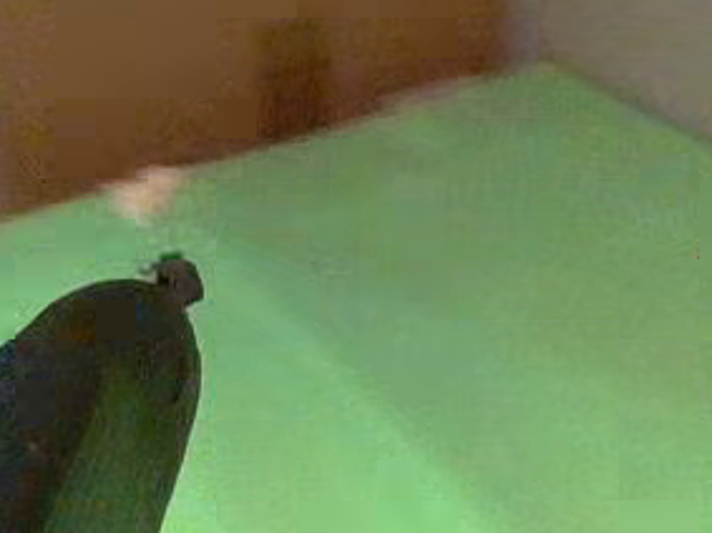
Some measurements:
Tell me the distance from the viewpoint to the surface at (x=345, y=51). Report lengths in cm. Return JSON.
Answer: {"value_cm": 57.2}
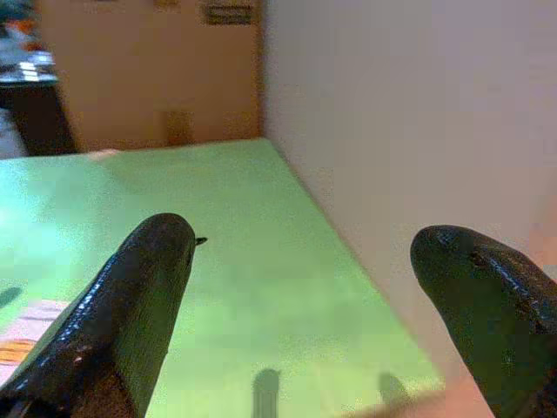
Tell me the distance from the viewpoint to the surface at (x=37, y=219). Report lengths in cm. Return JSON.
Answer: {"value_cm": 40.8}
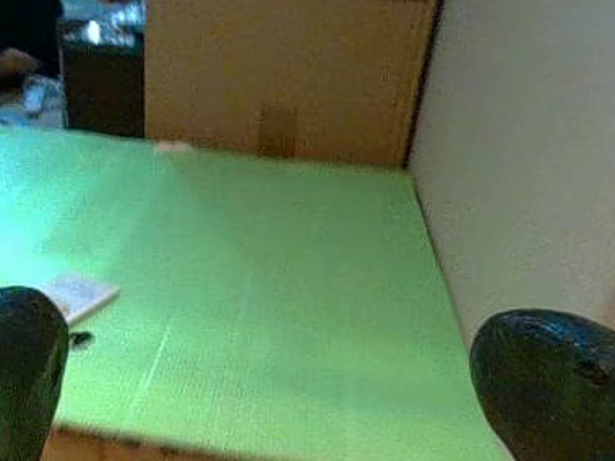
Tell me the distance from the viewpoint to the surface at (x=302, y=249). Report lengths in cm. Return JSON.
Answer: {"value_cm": 57.2}
